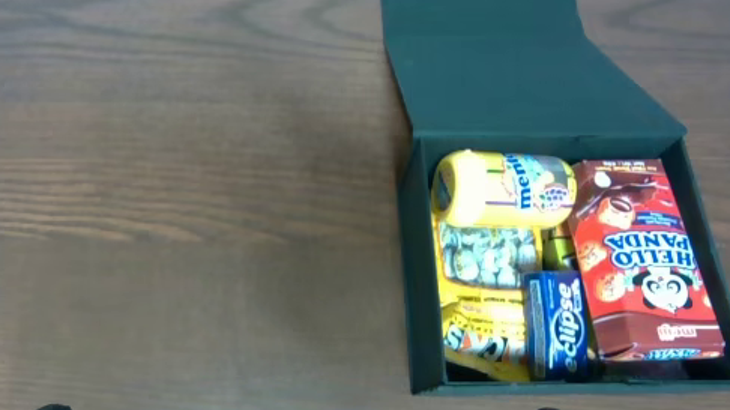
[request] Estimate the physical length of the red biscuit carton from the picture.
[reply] That's around 14.4 cm.
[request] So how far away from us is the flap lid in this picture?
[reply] About 42.5 cm.
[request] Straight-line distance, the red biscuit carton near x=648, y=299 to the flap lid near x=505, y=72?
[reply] It's about 22.5 cm.
